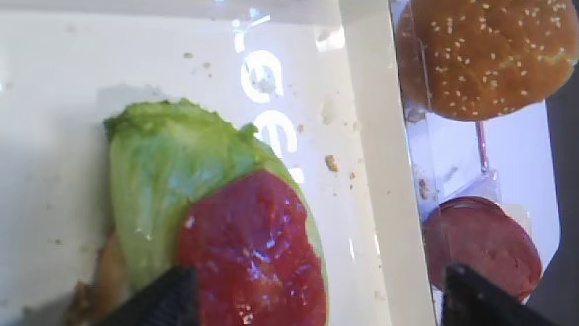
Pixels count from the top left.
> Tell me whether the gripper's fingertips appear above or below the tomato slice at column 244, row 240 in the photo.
Below
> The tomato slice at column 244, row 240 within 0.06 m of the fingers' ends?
Yep
